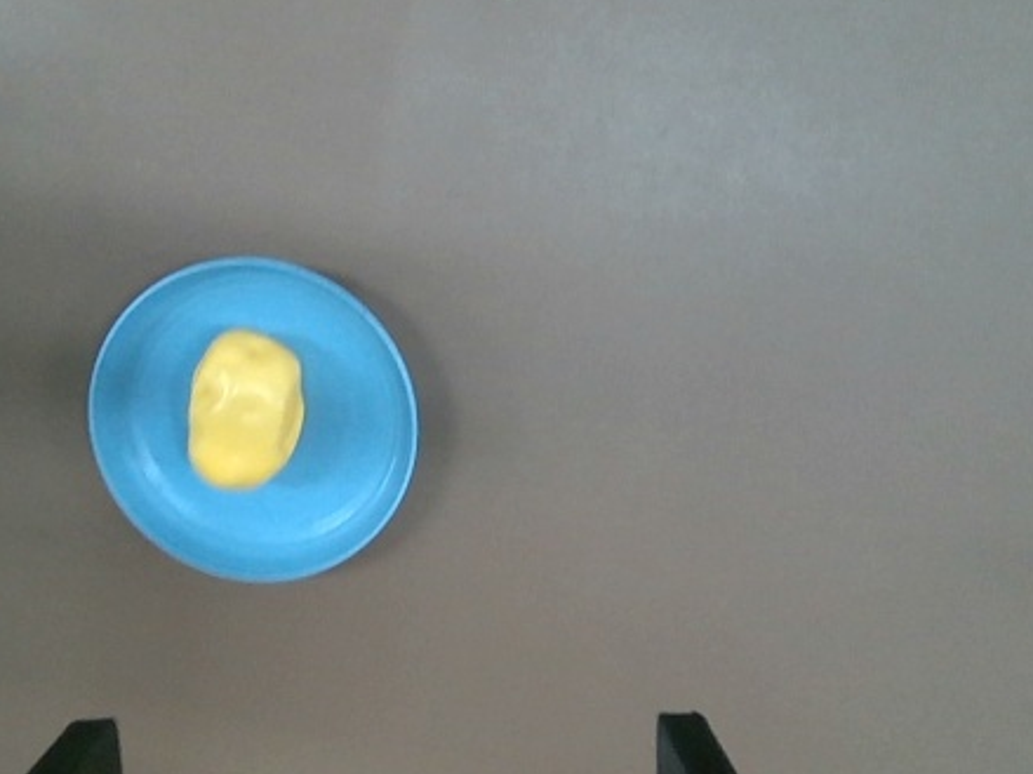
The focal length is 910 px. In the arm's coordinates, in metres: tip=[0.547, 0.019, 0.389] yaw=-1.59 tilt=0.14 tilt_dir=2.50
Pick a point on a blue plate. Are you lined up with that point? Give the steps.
Blue plate: at (290, 528)
Going straight down, the gripper lands at: (477, 353)
Offset right in the image ≈ -0.117 m
Offset up in the image ≈ -0.109 m
Image right, in the arm's axes = (cos(yaw), sin(yaw)) = (cos(-1.59), sin(-1.59)) = (-0.019, -1.000)
Image up, in the arm's axes = (-sin(yaw), cos(yaw)) = (1.000, -0.019)
Move = offset right × image right + offset up × image up = -0.117 × (-0.019, -1.000) + (-0.109) × (1.000, -0.019) = (-0.107, 0.119) m
Goal = tip + move = (0.547, 0.019) + (-0.107, 0.119) = (0.440, 0.138) m
Length of the move = √((-0.107)² + 0.119²) = 0.160 m
Lined up (within 0.02 m)? 0.160 ≥ 0.02, so no
